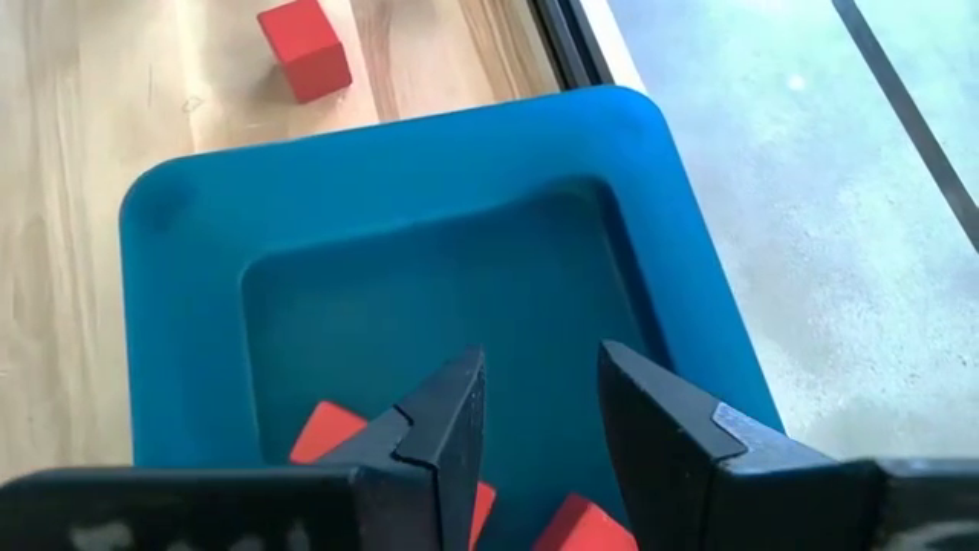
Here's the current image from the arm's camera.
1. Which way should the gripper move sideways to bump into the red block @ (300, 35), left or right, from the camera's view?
left
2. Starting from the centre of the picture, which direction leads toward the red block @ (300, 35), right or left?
left
